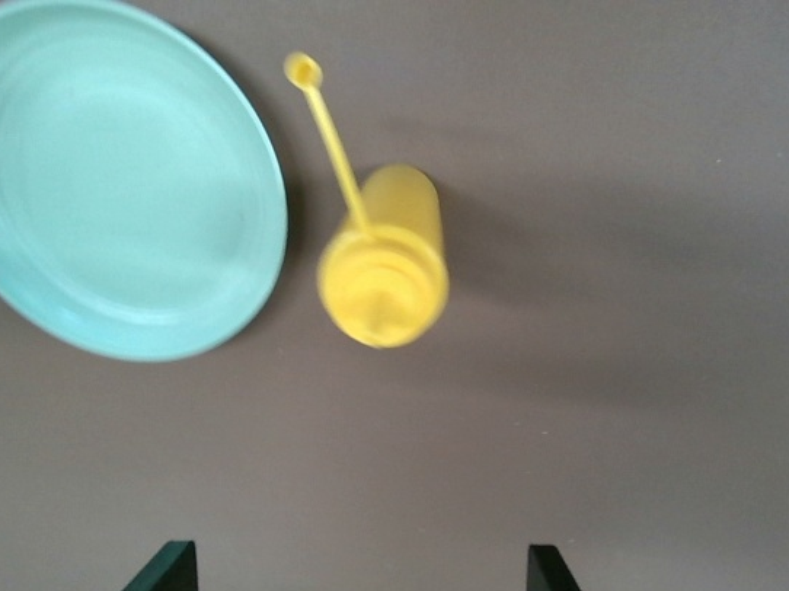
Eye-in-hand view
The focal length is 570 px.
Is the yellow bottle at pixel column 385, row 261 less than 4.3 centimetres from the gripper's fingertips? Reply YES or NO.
NO

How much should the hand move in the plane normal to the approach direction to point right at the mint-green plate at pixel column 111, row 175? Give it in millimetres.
left: 160 millimetres, up: 143 millimetres

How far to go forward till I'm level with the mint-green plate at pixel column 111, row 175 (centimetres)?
18.3 centimetres

